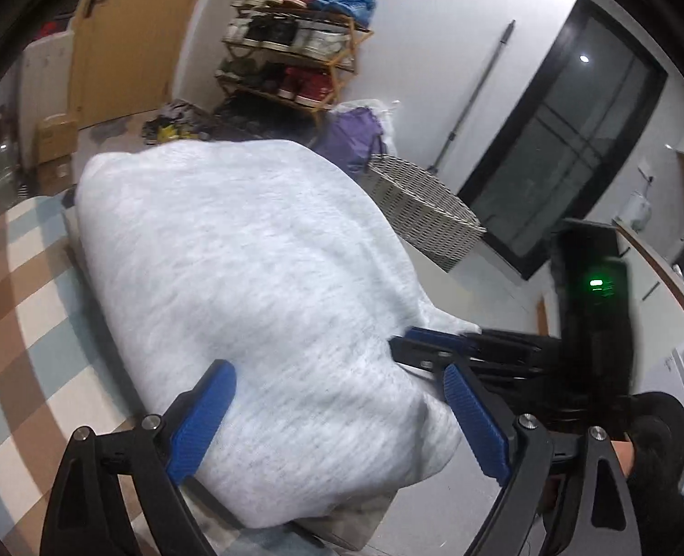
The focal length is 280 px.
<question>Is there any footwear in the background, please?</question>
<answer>Yes, there are several shoes in the background.</answer>
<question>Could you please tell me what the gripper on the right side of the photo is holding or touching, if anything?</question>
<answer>The pale grey fabric.</answer>
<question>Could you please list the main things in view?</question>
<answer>There is a pale grey piece of fabric, a checked cloth, a woven basket, a rack of shoes, a purple bag, a wooden door, a dark-framed glass door and black grippers with blue pads.</answer>
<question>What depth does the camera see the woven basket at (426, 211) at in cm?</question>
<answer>63.9 centimeters</answer>
